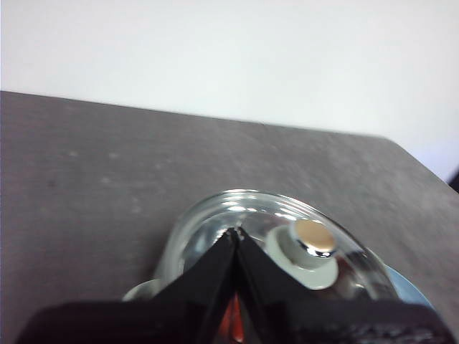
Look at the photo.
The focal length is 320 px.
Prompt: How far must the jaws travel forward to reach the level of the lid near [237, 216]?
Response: 219 mm

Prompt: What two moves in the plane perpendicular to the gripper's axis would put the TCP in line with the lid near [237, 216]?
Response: 2 mm to the right, 107 mm down

